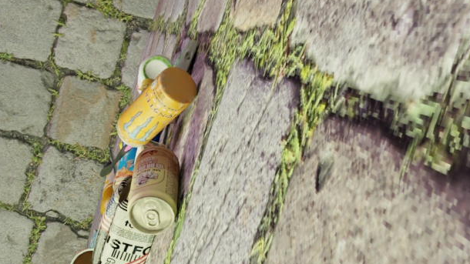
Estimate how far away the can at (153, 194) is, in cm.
86.1
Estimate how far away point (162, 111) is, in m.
0.970
